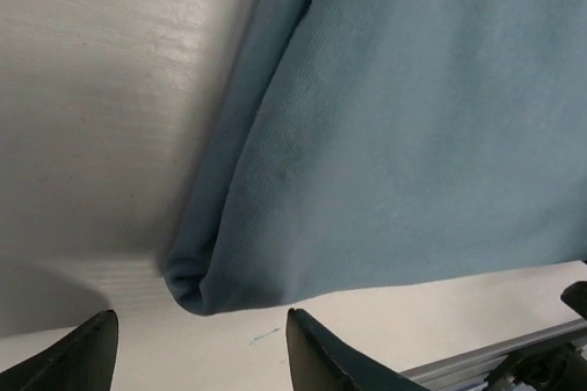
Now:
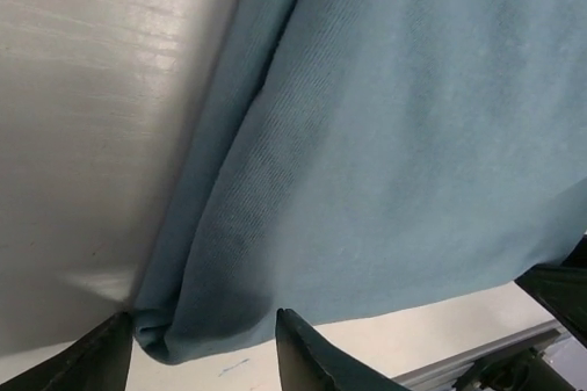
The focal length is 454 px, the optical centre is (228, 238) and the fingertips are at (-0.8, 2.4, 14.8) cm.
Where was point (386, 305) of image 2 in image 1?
[424, 273]
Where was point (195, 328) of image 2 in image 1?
[226, 285]
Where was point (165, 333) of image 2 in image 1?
[200, 282]
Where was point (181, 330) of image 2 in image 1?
[214, 283]
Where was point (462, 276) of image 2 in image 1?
[503, 248]
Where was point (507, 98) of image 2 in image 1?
[560, 41]
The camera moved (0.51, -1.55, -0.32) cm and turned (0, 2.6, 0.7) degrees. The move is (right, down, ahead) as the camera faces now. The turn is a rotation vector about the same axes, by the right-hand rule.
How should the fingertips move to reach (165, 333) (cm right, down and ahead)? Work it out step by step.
Match in image 1: (200, 282)
Lens distortion: small
With the camera's turn undone = (200, 282) rotated by (0, -2.6, -0.7) degrees = (180, 283)
Parallax in y = 283 - 333 = -50 px
Pixels from centre = 283 - 238 = 45 px
Depth = (focal length * move down - pixels from centre * move ahead) / parallax = (454 * (-1.55) - 45 * (-0.32)) / (-50) = (-703.7 - (-14.4)) / (-50) = -689.3 / (-50) = 13.8 cm
Right of the camera = (x - centre x) * depth / focal length = (165 - 228) * 13.8 / 454 = -1.9 cm
Down from the camera = (y - centre y) * depth / focal length = (333 - 238) * 13.8 / 454 = 2.9 cm
From the fingertips = (right, down, depth) - fingertips = (-1.9, 2.9, 13.8) - (-0.8, 2.4, 14.8) = (-1.1, 0.5, -1.0) cm
Between the fingers? yes
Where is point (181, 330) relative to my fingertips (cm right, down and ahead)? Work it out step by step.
Match in image 1: (214, 283)
Lens distortion: small
With the camera's turn undone = (214, 283) rotated by (0, -2.6, -0.7) degrees = (194, 283)
Parallax in y = 283 - 330 = -47 px
Pixels from centre = 283 - 238 = 45 px
Depth = (focal length * move down - pixels from centre * move ahead) / parallax = (454 * (-1.55) - 45 * (-0.32)) / (-47) = (-703.7 - (-14.4)) / (-47) = -689.3 / (-47) = 14.7 cm
Right of the camera = (x - centre x) * depth / focal length = (181 - 228) * 14.7 / 454 = -1.5 cm
Down from the camera = (y - centre y) * depth / focal length = (330 - 238) * 14.7 / 454 = 3.0 cm
From the fingertips = (right, down, depth) - fingertips = (-1.5, 3.0, 14.7) - (-0.8, 2.4, 14.8) = (-0.7, 0.6, -0.1) cm
Between the fingers? yes
